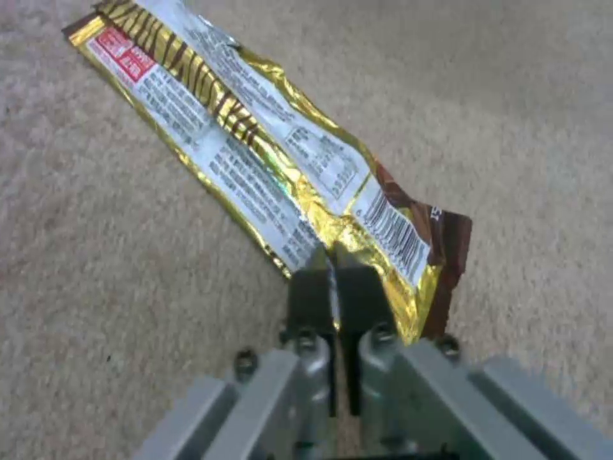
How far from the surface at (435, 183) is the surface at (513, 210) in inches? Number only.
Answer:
2.0
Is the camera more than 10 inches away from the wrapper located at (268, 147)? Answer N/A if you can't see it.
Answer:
Nope.
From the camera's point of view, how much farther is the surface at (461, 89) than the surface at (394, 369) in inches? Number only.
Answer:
5.0
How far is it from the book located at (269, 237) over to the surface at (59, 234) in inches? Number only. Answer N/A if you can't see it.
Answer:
N/A
